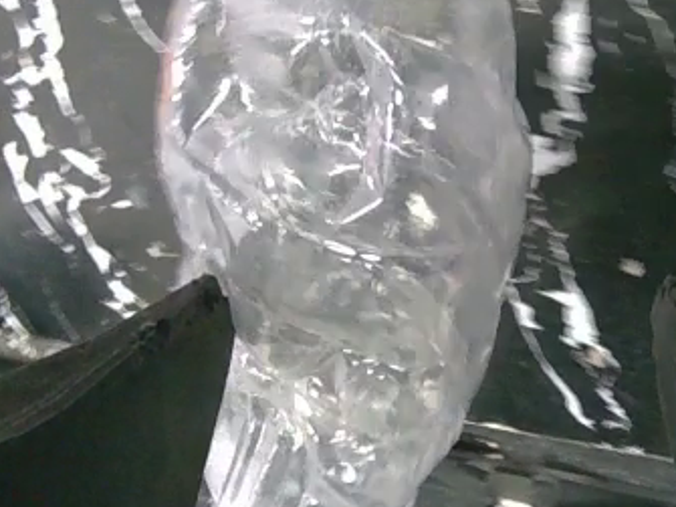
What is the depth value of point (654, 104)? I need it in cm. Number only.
13.1

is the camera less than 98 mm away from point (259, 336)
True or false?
false

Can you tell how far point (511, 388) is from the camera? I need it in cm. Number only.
19.3

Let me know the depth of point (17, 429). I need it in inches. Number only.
3.3

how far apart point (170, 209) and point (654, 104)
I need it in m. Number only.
0.142

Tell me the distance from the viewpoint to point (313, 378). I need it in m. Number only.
0.147

